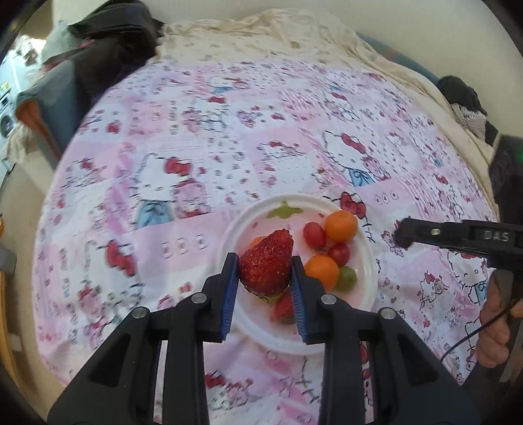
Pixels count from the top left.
> Looking from the camera, on which side of the green grape @ (347, 278) would you fail to find the large red strawberry @ (266, 262), right or left?
right
> As the camera sees it, on which side, left or right, is the green grape @ (347, 278) free to be touched without a sideways swipe also catching the large red strawberry @ (266, 262)?
right
> Of the green grape @ (347, 278) and the large red strawberry @ (266, 262), is the large red strawberry @ (266, 262) the one that isn't nearer the camera?
no
